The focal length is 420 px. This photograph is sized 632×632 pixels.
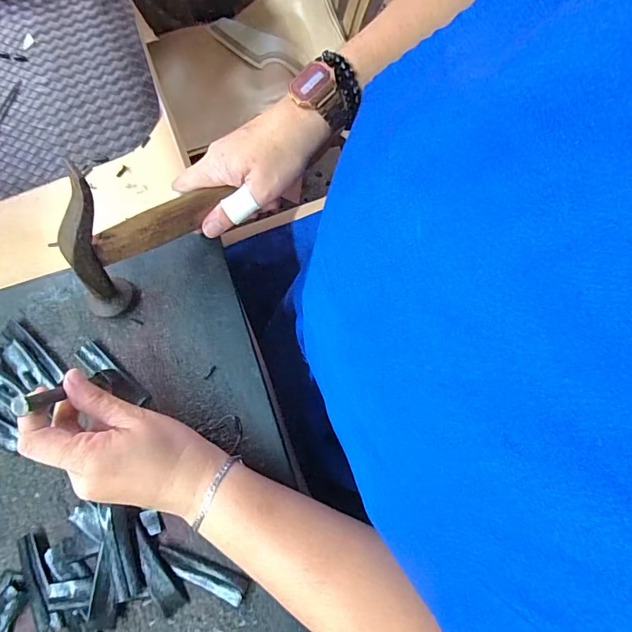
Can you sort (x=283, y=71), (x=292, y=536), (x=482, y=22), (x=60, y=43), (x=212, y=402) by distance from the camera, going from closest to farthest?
(x=482, y=22) < (x=292, y=536) < (x=212, y=402) < (x=60, y=43) < (x=283, y=71)

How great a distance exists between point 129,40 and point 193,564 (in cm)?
50.8

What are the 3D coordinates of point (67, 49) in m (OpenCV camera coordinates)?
(-0.267, -0.285, 0.438)

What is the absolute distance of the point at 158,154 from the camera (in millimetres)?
413

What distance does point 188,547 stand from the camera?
1.016ft

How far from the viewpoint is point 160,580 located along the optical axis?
0.985ft

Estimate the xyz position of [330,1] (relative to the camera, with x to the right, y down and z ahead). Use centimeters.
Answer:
(2.5, -62.4, 84.7)

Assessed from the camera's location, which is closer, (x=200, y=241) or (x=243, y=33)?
(x=200, y=241)

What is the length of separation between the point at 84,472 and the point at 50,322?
161mm

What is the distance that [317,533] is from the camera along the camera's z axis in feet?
0.892

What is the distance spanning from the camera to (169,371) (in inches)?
13.44

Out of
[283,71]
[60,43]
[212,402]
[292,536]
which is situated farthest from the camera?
[283,71]

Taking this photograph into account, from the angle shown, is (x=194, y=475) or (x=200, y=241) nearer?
(x=194, y=475)

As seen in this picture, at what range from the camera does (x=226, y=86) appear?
0.866 meters

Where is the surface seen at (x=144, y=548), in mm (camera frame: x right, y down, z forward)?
(-127, 171, 302)

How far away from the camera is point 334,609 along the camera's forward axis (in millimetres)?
254

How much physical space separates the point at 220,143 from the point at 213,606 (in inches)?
13.74

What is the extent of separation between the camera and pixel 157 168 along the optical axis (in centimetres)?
40.9

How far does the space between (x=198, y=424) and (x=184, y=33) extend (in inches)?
35.42

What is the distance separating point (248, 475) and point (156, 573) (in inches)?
4.06

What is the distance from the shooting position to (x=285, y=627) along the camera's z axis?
11.84 inches

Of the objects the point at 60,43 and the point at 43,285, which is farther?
the point at 60,43

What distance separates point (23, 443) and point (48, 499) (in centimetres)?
10.2
